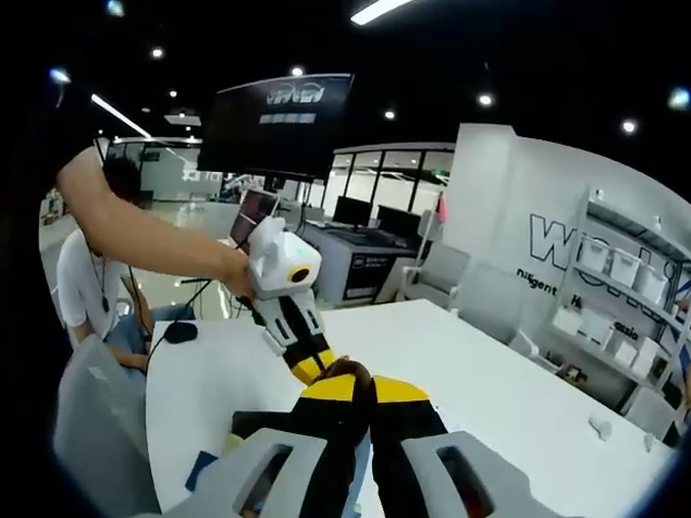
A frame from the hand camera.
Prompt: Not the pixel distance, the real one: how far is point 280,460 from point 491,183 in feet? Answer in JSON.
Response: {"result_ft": 9.1}

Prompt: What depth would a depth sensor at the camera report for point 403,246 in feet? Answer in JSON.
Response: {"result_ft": 8.7}

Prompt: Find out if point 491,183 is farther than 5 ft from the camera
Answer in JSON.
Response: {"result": true}

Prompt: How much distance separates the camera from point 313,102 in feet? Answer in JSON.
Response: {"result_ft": 1.8}

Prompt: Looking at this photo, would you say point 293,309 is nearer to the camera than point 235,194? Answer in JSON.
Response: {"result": true}

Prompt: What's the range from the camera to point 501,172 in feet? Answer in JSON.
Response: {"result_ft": 6.5}

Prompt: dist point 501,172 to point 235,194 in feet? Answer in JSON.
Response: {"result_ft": 15.2}

